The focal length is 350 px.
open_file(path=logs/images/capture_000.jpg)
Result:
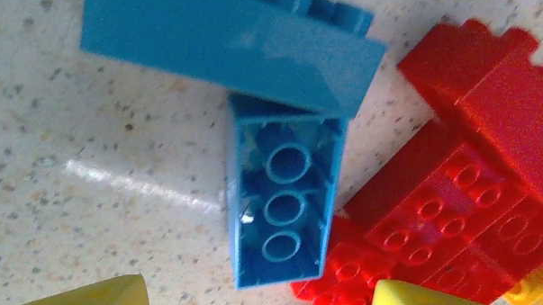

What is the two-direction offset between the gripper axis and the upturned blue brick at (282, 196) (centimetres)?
Translate 0.7 centimetres to the right and 1.2 centimetres up.
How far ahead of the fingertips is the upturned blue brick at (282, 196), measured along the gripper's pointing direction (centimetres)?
3.1 centimetres or so.
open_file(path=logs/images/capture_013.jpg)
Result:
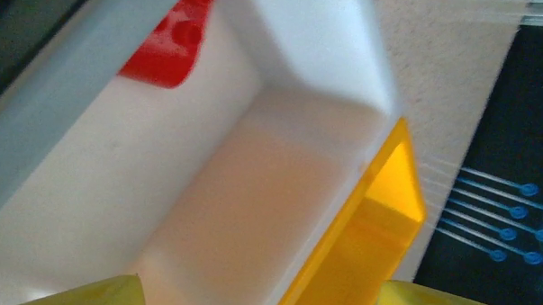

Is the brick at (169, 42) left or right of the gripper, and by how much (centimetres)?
I'd say 3.4 centimetres to the left.
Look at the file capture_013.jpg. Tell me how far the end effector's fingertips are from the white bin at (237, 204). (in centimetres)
The white bin at (237, 204) is 7.5 centimetres away.
